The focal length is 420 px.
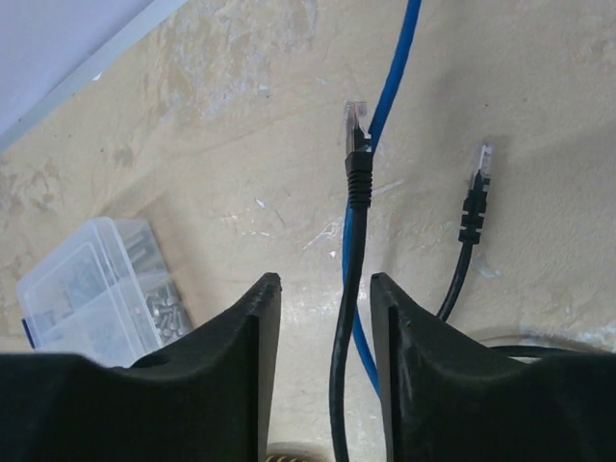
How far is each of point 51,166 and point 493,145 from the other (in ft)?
1.22

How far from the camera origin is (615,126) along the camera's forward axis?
0.538 ft

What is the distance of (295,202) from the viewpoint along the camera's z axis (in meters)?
0.25

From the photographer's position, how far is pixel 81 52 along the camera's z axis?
34.4cm

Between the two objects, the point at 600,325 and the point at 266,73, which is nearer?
the point at 600,325

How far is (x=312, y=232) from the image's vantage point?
0.25m

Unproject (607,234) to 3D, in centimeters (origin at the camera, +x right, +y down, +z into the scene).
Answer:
(12.7, 0.1, 16.9)

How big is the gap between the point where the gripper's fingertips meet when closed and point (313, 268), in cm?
10.2

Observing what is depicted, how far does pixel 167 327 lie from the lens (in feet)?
1.00

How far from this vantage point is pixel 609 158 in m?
0.17

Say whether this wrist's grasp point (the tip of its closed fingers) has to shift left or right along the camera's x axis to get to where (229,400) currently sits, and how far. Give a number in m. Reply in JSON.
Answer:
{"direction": "left", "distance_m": 0.019}

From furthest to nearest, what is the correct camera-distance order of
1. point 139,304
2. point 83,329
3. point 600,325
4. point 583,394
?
point 83,329
point 139,304
point 600,325
point 583,394

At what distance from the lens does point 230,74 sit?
0.27 m

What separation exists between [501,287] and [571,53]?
106 millimetres

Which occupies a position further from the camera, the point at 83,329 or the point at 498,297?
the point at 83,329

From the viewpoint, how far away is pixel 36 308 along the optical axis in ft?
1.12

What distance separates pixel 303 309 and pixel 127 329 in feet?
0.41

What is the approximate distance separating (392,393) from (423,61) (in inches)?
6.46

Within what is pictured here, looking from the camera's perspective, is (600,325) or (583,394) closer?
(583,394)

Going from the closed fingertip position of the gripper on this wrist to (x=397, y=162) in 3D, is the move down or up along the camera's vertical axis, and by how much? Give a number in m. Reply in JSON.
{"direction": "up", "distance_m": 0.064}

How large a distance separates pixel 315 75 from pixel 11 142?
1.134 ft

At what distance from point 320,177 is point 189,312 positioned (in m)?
0.15

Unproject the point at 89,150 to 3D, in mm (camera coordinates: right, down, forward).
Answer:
(-179, -66, 352)

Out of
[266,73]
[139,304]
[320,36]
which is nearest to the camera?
[320,36]

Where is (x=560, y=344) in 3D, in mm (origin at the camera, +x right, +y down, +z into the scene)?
(115, 52, 183)

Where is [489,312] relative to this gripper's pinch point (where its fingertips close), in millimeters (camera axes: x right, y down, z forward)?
(82, 11, 50)

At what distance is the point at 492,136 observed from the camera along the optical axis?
18.9cm
